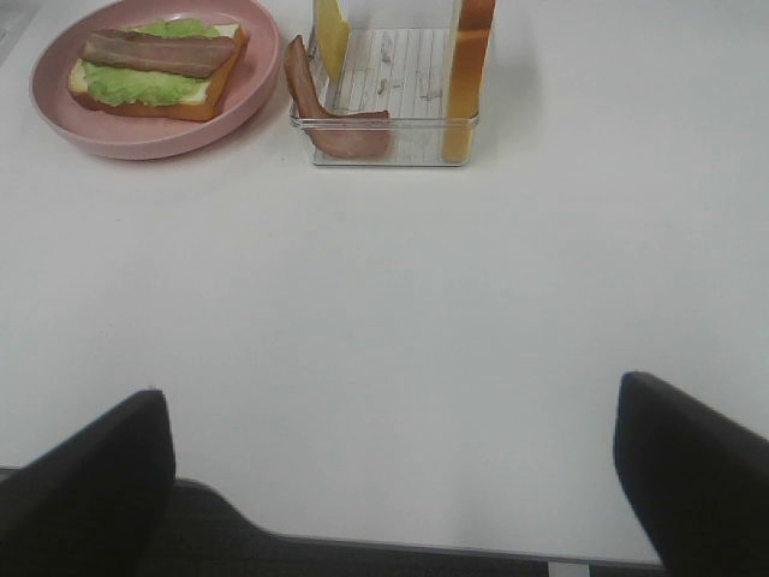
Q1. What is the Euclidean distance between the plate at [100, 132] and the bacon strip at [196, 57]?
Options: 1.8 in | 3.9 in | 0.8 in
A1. 3.9 in

